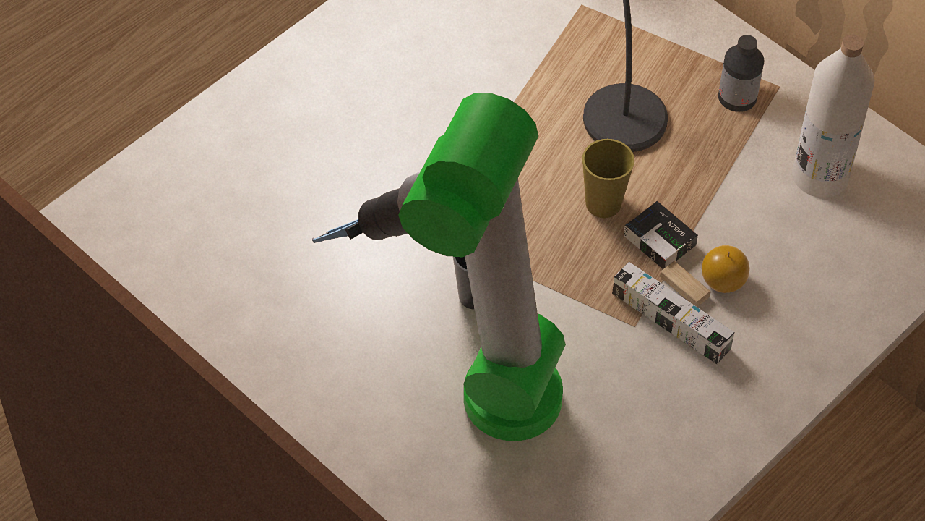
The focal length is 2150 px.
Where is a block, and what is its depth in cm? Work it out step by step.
Pixel: (685, 284)
Edges: (665, 267), (704, 300)
Span in the image = √((704 - 665)² + (300 - 267)²) = 51 px
Real span ≈ 7.7 cm
Distance from the camera = focal length · real span / span in the image = 2150 · 7.7 / 51 = 324.6 cm
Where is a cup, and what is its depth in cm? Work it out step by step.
Pixel: (606, 176)
Edges: (608, 139), (608, 217)
Span in the image = 217 - 139 = 78 px
Real span ≈ 12.0 cm
Distance from the camera = focal length · real span / span in the image = 2150 · 12.0 / 78 = 330.8 cm
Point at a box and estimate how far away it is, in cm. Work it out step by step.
Pixel: (660, 235)
Edges: (638, 215), (683, 254)
Span in the image = √((683 - 638)² + (254 - 215)²) = 60 px
Real span ≈ 9.2 cm
Distance from the camera = focal length · real span / span in the image = 2150 · 9.2 / 60 = 329.7 cm
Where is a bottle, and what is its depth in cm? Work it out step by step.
Pixel: (834, 121)
Edges: (807, 108), (863, 122)
Span in the image = √((863 - 807)² + (122 - 108)²) = 58 px
Real span ≈ 8.6 cm
Distance from the camera = focal length · real span / span in the image = 2150 · 8.6 / 58 = 318.8 cm
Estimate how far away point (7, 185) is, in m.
2.87
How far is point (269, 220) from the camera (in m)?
3.26
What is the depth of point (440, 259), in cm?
322.7
